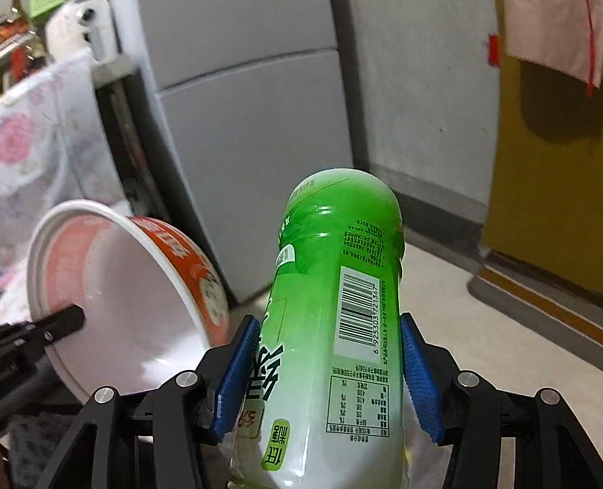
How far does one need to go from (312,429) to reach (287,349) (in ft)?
0.09

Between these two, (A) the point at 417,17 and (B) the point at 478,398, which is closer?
(B) the point at 478,398

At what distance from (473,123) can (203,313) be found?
75.2 cm

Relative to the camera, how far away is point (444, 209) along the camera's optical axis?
820mm

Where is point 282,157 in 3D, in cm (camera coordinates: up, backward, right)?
(22.1, -73.2, -5.1)

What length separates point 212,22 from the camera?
0.47 metres

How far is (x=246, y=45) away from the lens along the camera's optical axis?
0.54 metres

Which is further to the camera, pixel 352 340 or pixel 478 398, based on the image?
pixel 352 340

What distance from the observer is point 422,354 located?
84mm

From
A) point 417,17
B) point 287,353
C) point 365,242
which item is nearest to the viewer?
point 287,353

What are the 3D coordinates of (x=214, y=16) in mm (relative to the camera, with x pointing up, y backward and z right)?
(477, -465, -194)

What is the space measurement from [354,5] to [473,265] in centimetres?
86.6

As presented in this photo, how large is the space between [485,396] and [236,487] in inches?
3.03

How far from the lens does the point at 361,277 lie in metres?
0.11

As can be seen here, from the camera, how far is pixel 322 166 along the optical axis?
0.83m

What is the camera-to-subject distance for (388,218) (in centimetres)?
13.6

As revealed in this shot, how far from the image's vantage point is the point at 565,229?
48.0cm

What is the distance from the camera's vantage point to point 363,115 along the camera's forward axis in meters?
0.88

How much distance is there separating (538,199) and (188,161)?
78.2 centimetres

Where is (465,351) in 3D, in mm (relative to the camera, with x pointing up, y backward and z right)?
(-251, -583, 380)

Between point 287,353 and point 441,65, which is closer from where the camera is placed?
point 287,353

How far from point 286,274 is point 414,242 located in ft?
2.92

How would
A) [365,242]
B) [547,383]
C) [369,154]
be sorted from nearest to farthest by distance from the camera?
1. [365,242]
2. [547,383]
3. [369,154]
